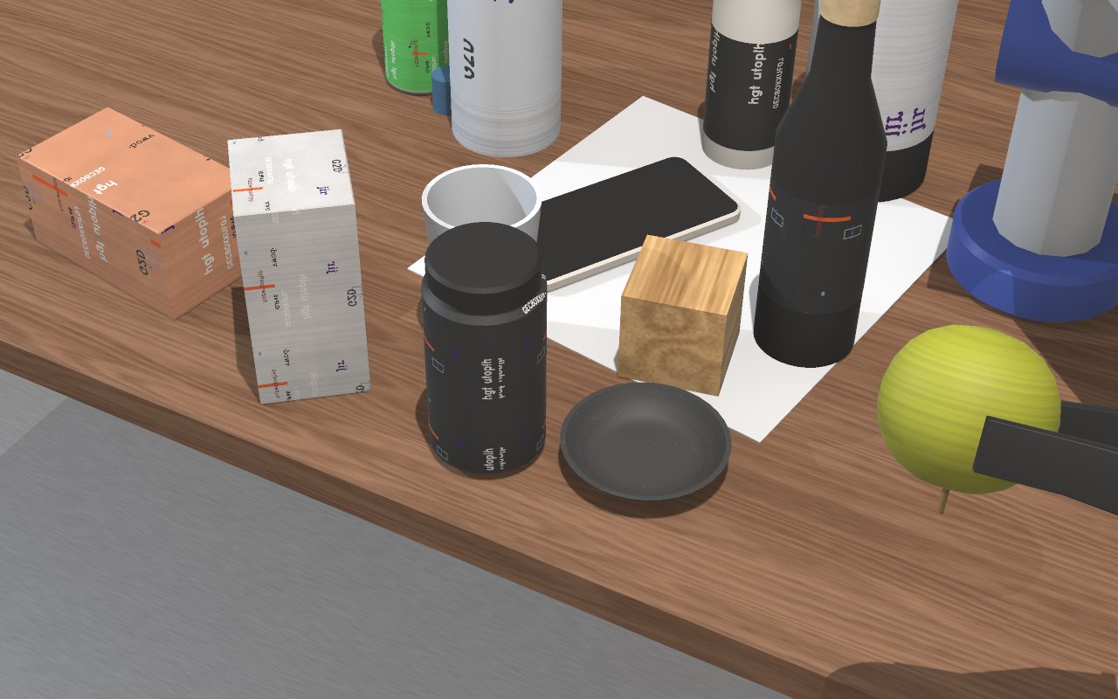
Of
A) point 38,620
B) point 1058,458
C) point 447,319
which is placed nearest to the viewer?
point 1058,458

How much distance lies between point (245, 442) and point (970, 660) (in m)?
0.401

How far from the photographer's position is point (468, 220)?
942 millimetres

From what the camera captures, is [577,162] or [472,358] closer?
[472,358]

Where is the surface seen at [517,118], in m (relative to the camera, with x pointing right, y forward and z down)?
(-0.028, 1.095, -0.155)

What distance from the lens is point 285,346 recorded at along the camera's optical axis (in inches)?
35.32

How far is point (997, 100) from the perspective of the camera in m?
1.177

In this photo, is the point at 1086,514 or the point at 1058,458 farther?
the point at 1086,514

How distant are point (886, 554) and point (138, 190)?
1.570 ft

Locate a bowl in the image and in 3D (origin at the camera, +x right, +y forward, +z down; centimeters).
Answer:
(645, 441), at (4.8, 89.6, 5.0)

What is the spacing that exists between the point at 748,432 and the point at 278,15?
1.859 feet

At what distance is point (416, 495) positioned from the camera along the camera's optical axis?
0.868 metres

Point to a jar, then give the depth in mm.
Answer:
[485,347], 815 mm

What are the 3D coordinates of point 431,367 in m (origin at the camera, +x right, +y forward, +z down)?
(-0.066, 0.844, 0.009)

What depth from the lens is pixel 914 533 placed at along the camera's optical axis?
85.1 centimetres

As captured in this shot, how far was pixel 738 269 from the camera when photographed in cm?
92.2

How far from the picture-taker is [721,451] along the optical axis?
0.877m

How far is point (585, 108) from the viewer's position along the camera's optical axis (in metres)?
1.163

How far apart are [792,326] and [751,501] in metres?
0.118
